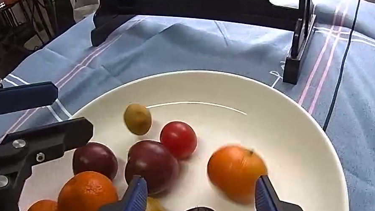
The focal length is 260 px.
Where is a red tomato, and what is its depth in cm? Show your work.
Position in the image: (177, 139)
Edge pixels: (166, 124), (193, 153)
Apparent size = √((193 - 166)² + (153 - 124)²) = 40 px
Actual size ≈ 3.2 cm
Distance from the camera = focal length · actual size / apparent size = 260 · 3.2 / 40 = 20.8 cm
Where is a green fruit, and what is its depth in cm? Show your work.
Position in the image: (138, 119)
Edge pixels: (123, 119), (151, 119)
Apparent size = 151 - 123 = 28 px
Actual size ≈ 2.5 cm
Distance from the camera = focal length · actual size / apparent size = 260 · 2.5 / 28 = 23.2 cm
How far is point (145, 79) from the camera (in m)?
0.259
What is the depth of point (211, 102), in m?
0.246
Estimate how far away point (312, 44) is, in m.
0.329
